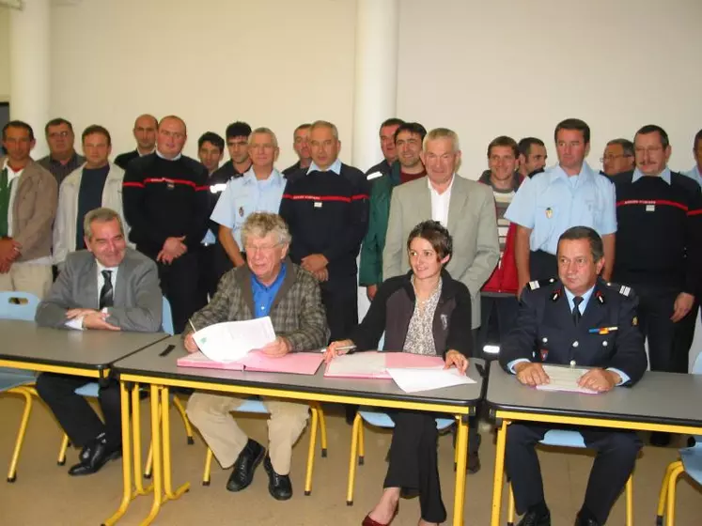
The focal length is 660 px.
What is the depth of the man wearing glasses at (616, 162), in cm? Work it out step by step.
Edge pixels: (612, 139), (612, 180)
Actual size parallel to the image plane ≈ 29.0 cm
Apparent size = 180 - 139 = 41 px
Depth = focal length · actual size / apparent size = 660 · 29.0 / 41 = 466.8 cm
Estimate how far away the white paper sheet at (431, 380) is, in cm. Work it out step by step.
Edge pixels: (393, 380), (473, 379)
Actual size parallel to the image plane ≈ 30.3 cm
Apparent size = √((473 - 393)² + (380 - 379)²) = 80 px
Depth = focal length · actual size / apparent size = 660 · 30.3 / 80 = 250.0 cm
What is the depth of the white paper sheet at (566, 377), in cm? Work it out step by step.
Edge pixels: (536, 387), (597, 392)
Actual size parallel to the image plane ≈ 23.5 cm
Apparent size = √((597 - 536)² + (392 - 387)²) = 61 px
Depth = focal length · actual size / apparent size = 660 · 23.5 / 61 = 254.3 cm
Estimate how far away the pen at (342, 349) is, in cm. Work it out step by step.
Edge pixels: (320, 351), (354, 348)
Actual size parallel to the image plane ≈ 15.0 cm
Apparent size = √((354 - 320)² + (351 - 348)²) = 34 px
Depth = focal length · actual size / apparent size = 660 · 15.0 / 34 = 291.2 cm
